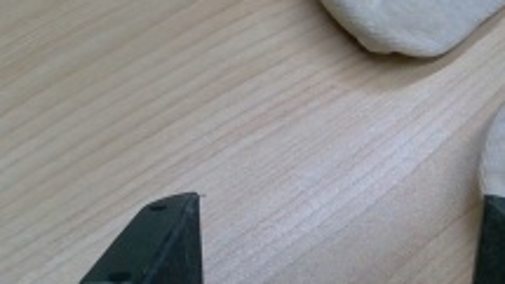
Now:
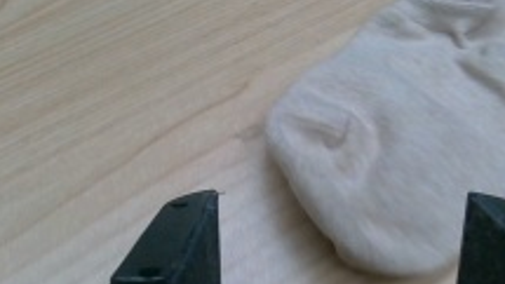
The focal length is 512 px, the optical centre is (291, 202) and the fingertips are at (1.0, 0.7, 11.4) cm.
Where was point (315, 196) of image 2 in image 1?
[342, 7]
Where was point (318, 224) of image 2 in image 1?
[344, 26]
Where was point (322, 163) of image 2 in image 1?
out of view
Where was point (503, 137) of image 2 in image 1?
out of view
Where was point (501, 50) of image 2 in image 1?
out of view
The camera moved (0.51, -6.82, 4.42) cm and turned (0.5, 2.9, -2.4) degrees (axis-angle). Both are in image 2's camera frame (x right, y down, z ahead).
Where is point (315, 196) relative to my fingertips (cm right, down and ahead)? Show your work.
Match in image 1: (342, 7)
Lens distortion: small
Without the rotation = (342, 7) rotated by (-0.5, -2.9, 2.4) degrees = (324, 15)
Parallax in y = 15 - 196 = -181 px
Pixels from centre = 15 - 202 = -187 px
Depth = (focal length × move down - pixels from centre × move ahead) / parallax = (512 × (-6.82) - (-187) × 4.42) / (-181) = (-3491.84 - (-826.54)) / (-181) = -2665.3 / (-181) = 14.7 cm
Right of the camera = (x - centre x) × depth / focal length = (315 - 291) × 14.7 / 512 = 0.7 cm
Down from the camera = (y - centre y) × depth / focal length = (196 - 202) × 14.7 / 512 = -0.2 cm
From the fingertips = (right, down, depth) - fingertips = (0.7, -0.2, 14.7) - (1.0, 0.7, 11.4) = (-0.3, -0.9, 3.3) cm
Between the fingers? no
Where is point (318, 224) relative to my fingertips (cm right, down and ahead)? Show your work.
Match in image 1: (344, 26)
Lens distortion: small
Without the rotation = (344, 26) rotated by (-0.5, -2.9, 2.4) degrees = (325, 34)
Parallax in y = 34 - 224 = -190 px
Pixels from centre = 34 - 202 = -168 px
Depth = (focal length × move down - pixels from centre × move ahead) / parallax = (512 × (-6.82) - (-168) × 4.42) / (-190) = (-3491.84 - (-742.56)) / (-190) = -2749.28 / (-190) = 14.5 cm
Right of the camera = (x - centre x) × depth / focal length = (318 - 291) × 14.5 / 512 = 0.8 cm
Down from the camera = (y - centre y) × depth / focal length = (224 - 202) × 14.5 / 512 = 0.6 cm
From the fingertips = (right, down, depth) - fingertips = (0.8, 0.6, 14.5) - (1.0, 0.7, 11.4) = (-0.2, -0.1, 3.1) cm
Between the fingers? no
